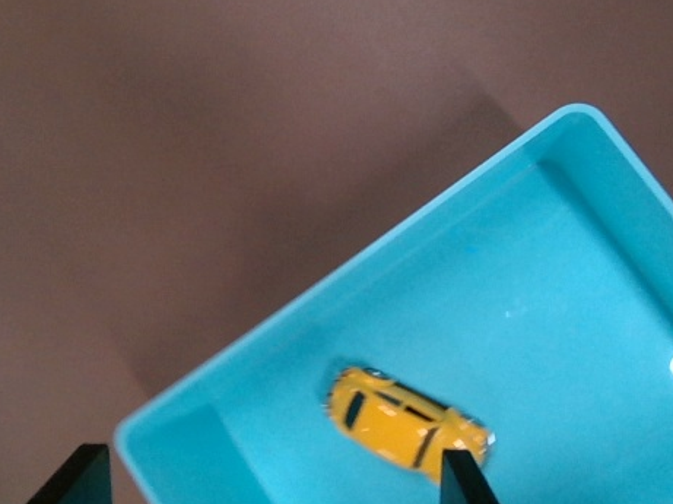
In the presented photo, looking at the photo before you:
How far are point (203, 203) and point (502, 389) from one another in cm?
22.7

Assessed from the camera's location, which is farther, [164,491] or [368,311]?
[368,311]

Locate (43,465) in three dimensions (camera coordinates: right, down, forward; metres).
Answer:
(-0.224, 0.163, 0.421)

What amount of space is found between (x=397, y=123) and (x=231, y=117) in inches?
4.44

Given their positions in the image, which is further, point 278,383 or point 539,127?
point 278,383

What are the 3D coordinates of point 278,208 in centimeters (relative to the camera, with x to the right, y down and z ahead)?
(-3.9, -2.9, 37.4)

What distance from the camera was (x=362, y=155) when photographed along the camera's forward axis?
0.361m

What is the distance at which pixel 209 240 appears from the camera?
1.264ft

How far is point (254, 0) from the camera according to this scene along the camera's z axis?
37.6 cm

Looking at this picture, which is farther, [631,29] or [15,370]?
[15,370]

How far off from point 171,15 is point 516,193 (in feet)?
0.860

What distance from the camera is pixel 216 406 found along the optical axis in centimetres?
37.3

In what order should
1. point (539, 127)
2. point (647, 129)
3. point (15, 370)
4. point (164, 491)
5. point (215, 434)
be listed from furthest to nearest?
1. point (15, 370)
2. point (215, 434)
3. point (647, 129)
4. point (164, 491)
5. point (539, 127)

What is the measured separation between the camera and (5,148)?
42.3 cm

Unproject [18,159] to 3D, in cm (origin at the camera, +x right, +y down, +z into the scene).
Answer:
(-24.3, -7.0, 42.1)

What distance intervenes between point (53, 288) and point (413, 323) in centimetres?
26.9

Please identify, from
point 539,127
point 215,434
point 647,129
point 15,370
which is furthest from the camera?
point 15,370

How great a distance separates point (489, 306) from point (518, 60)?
147mm

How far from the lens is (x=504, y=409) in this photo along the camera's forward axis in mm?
337

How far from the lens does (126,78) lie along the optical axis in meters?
0.399

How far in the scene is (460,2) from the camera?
0.346 metres

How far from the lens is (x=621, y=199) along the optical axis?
0.874 feet

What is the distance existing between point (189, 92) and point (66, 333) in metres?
0.200
